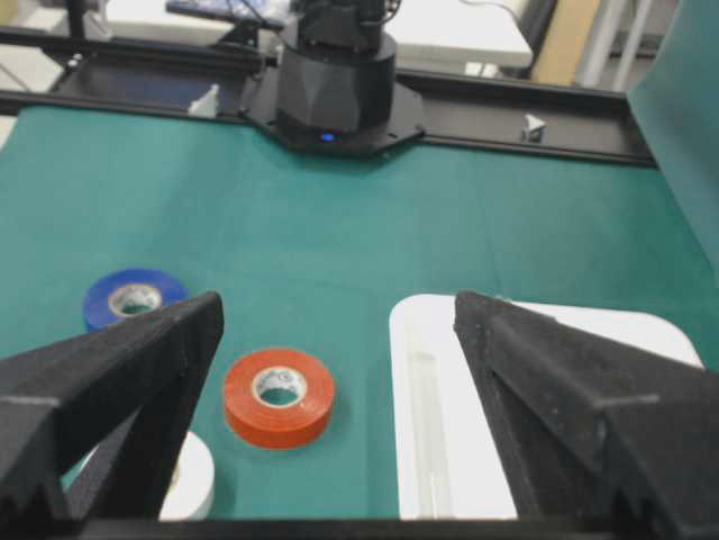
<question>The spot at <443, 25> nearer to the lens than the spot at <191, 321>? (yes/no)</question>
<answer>no</answer>
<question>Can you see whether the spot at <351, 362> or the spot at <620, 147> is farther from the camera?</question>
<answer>the spot at <620, 147></answer>
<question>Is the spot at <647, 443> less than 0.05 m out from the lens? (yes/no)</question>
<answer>no</answer>
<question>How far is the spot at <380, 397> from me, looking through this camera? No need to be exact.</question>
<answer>0.50 m</answer>
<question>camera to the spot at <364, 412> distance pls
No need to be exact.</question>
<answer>0.49 m</answer>
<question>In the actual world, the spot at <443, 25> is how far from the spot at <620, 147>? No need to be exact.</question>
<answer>0.59 m</answer>
